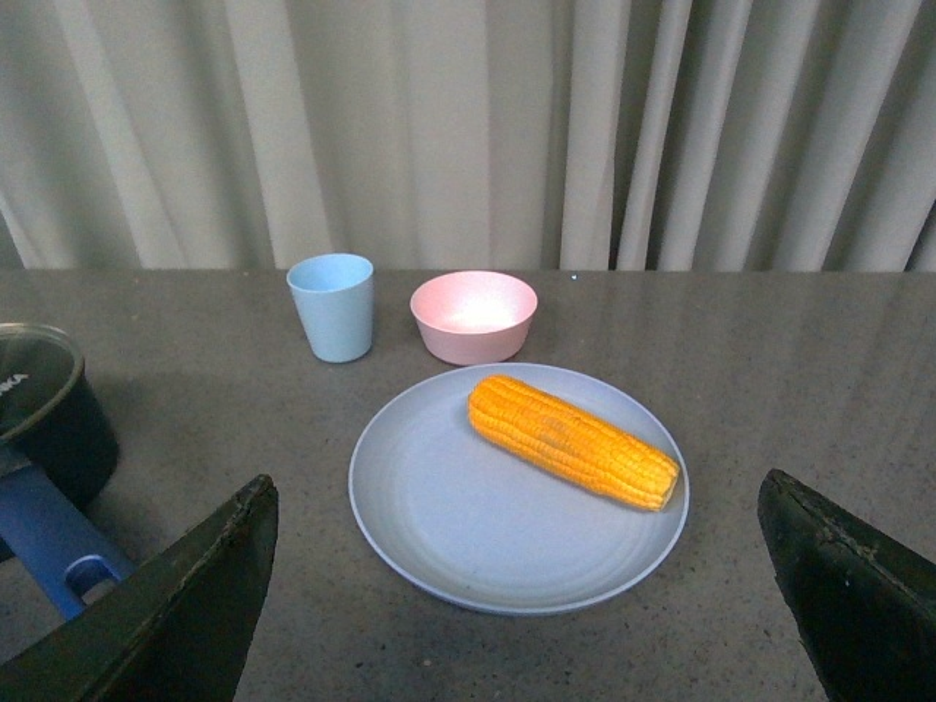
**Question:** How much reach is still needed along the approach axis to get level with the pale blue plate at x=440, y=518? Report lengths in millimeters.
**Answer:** 205 millimeters

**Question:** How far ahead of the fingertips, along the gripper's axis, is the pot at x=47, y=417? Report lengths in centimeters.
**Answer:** 22.1 centimeters

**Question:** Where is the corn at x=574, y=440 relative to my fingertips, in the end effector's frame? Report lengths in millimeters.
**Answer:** 62 millimeters to the right, 173 millimeters down, 233 millimeters forward

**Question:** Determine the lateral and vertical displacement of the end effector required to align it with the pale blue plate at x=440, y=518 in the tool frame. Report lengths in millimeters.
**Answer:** 27 millimeters to the left, 215 millimeters down

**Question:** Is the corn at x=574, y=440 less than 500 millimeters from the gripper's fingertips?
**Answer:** Yes

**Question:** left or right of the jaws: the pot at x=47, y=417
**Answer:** Left

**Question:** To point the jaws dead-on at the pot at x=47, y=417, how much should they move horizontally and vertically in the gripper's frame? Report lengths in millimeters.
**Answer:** 275 millimeters to the left, 146 millimeters down

